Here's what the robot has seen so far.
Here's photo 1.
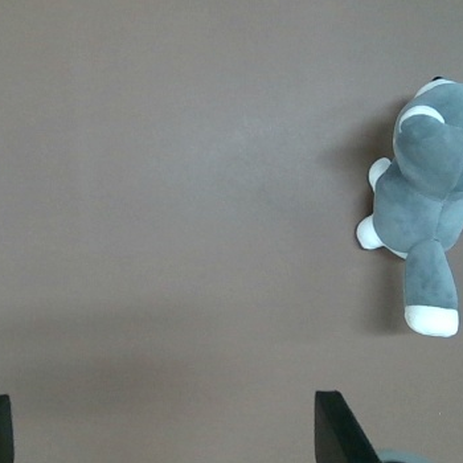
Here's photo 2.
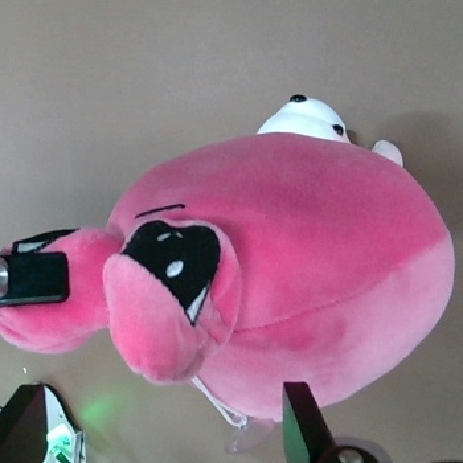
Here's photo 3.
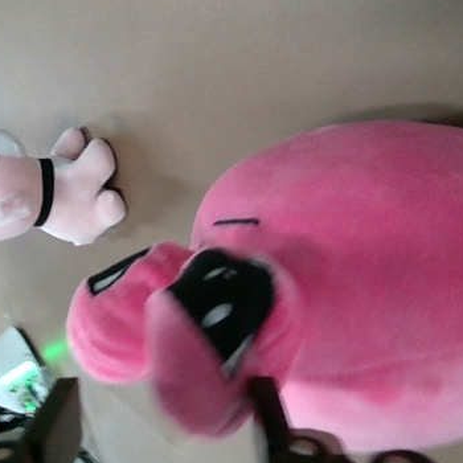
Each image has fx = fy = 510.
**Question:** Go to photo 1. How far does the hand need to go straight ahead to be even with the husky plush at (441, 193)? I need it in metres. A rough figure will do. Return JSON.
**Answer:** {"answer_m": 0.36}

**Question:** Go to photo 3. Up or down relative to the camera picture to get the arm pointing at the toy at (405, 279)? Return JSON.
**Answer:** {"answer": "up"}

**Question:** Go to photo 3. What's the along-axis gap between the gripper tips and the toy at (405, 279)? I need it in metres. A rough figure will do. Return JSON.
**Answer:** {"answer_m": 0.01}

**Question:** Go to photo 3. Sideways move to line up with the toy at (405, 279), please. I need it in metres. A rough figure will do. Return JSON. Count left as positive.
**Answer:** {"left_m": -0.08}

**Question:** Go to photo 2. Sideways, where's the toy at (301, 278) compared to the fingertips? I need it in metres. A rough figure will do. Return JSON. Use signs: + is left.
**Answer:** {"left_m": -0.05}

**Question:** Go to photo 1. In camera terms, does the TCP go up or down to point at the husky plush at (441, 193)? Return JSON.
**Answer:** {"answer": "up"}

